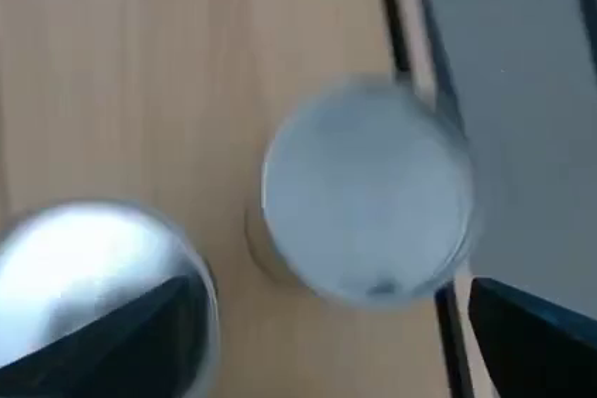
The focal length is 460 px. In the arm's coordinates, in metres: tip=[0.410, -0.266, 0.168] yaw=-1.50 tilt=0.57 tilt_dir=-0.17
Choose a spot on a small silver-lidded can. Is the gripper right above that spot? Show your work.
Small silver-lidded can: at (362, 219)
Where the gripper would land: (317, 296)
Offset right in the image ≈ 0.014 m
Offset up in the image ≈ 0.024 m
Image right, in the arm's axes = (cos(yaw), sin(yaw)) = (cos(-1.50), sin(-1.50)) = (0.071, -0.997)
Image up, in the arm's axes = (-sin(yaw), cos(yaw)) = (0.997, 0.071)
Move = offset right × image right + offset up × image up = 0.014 × (0.071, -0.997) + 0.024 × (0.997, 0.071) = (0.025, -0.012) m
New position = tip + move = (0.410, -0.266) + (0.025, -0.012) = (0.435, -0.278) m
Length of the move = √(0.025² + (-0.012)²) = 0.028 m
Lined up (within 0.02 m)? 0.028 ≥ 0.02, so no
